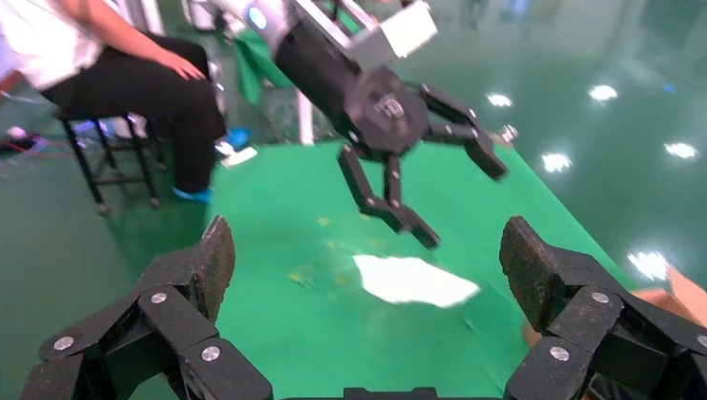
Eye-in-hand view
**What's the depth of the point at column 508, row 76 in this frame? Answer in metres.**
2.696 meters

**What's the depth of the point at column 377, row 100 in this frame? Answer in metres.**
0.318 meters

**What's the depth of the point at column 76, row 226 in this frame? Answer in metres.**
1.595 meters

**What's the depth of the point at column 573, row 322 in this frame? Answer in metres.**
0.090 meters

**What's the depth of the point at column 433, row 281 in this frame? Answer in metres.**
0.566 meters

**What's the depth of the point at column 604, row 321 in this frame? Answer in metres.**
0.090 meters

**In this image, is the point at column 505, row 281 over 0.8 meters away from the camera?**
No

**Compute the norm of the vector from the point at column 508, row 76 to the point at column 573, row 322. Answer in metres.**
2.892 meters

